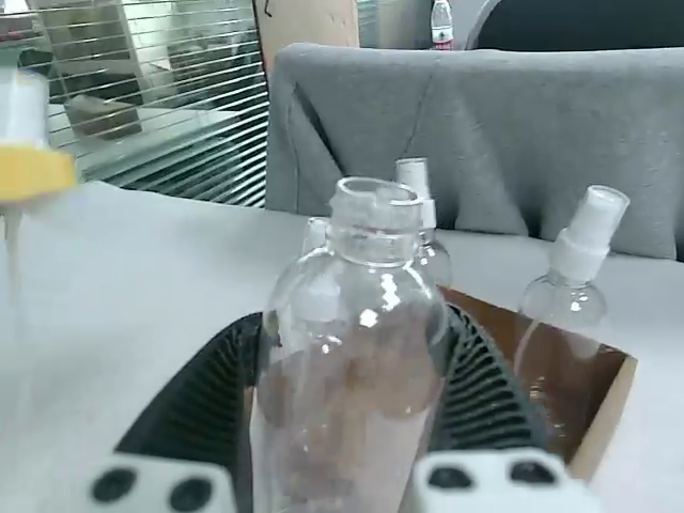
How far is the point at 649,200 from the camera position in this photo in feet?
1.433

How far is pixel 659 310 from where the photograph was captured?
42.4 cm

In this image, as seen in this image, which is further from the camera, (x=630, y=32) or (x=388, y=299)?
(x=630, y=32)

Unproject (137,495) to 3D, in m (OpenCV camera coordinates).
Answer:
(-0.031, 0.034, 0.069)

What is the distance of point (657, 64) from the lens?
37.5cm

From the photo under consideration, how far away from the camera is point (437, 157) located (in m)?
0.488

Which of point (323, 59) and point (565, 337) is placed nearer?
point (565, 337)

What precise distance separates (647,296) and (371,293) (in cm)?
43.2

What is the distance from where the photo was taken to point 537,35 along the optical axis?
655 millimetres

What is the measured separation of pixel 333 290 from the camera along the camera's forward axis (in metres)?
0.106

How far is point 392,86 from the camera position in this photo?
0.476 meters

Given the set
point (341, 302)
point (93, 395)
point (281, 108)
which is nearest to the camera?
point (341, 302)

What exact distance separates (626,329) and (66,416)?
0.442 m

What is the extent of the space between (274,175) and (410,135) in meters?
0.190

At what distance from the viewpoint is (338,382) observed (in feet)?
0.357

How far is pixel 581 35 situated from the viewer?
2.084ft

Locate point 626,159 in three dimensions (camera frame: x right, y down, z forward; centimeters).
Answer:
(23.4, -8.3, 41.6)

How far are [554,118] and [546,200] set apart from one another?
91 millimetres

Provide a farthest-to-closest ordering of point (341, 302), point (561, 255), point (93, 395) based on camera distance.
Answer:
1. point (93, 395)
2. point (561, 255)
3. point (341, 302)

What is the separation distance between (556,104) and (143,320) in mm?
423

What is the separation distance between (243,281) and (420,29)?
1634mm

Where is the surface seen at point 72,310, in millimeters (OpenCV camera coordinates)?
(-285, 54, 489)
